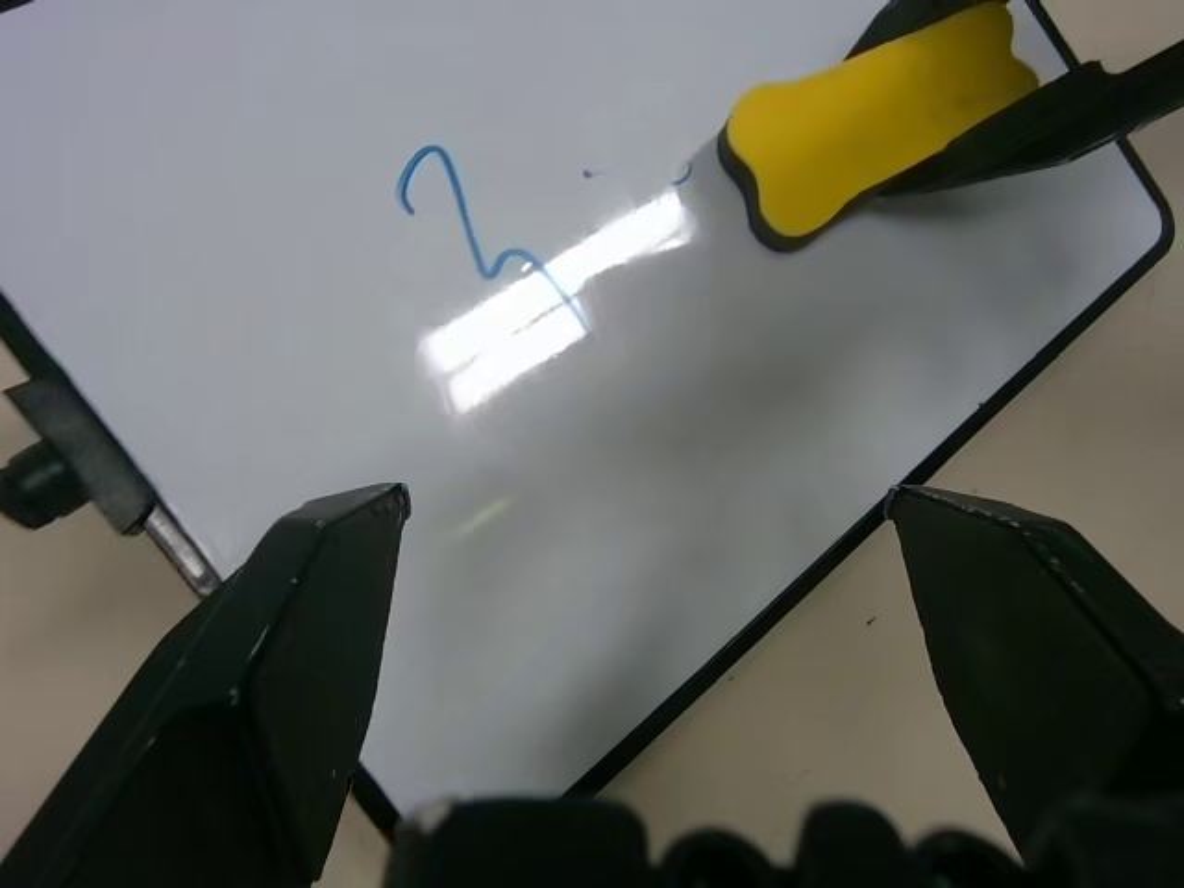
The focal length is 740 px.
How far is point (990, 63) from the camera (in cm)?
16.6
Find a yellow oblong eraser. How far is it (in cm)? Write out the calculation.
Location: (816, 139)
Opposite edges: (843, 62), (912, 166)
Apparent size = sqrt((912 - 843)**2 + (166 - 62)**2) = 125 px
Physical size ~ 2.8 cm
Distance = focal length * physical size / apparent size = 740 * 2.8 / 125 = 16.6 cm
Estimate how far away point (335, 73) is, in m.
0.158
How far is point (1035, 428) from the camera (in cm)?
19.6
